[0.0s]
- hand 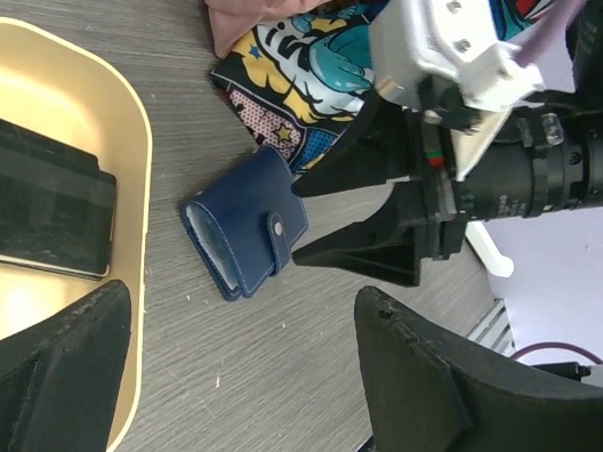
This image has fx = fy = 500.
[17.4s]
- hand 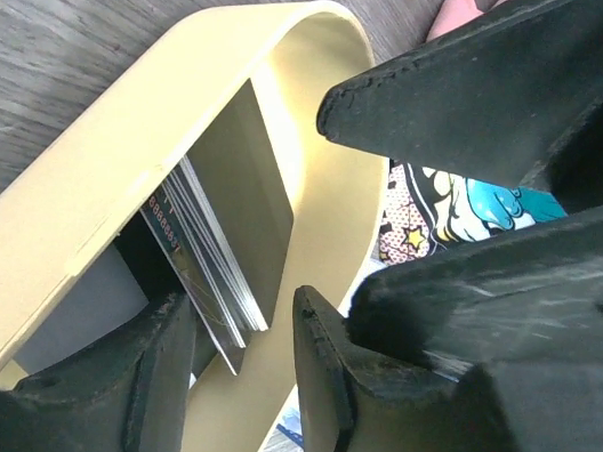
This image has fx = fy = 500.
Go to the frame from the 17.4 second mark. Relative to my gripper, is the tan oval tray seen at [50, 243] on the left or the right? left
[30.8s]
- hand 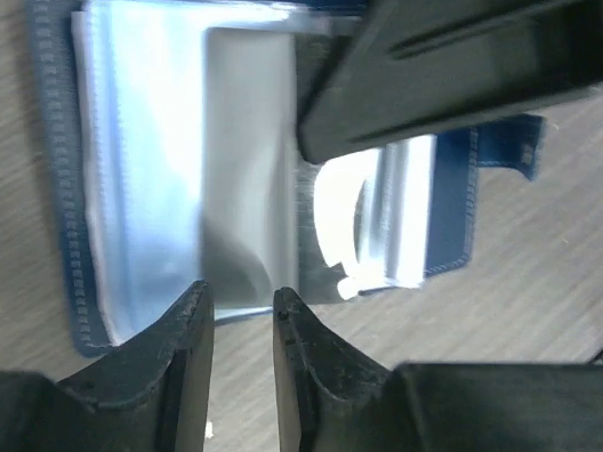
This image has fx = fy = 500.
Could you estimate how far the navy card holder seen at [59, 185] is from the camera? 5 inches
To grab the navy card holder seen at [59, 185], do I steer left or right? left
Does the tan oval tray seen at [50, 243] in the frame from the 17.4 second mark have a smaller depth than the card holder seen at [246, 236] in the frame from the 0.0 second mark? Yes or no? yes
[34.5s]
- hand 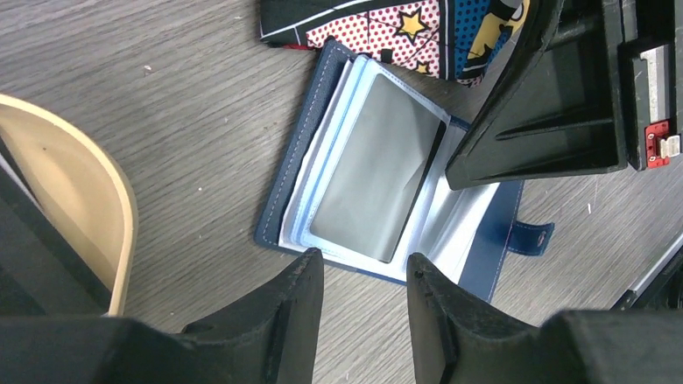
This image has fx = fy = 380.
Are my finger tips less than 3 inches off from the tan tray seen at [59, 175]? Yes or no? no
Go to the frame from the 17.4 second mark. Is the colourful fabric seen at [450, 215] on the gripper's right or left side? right
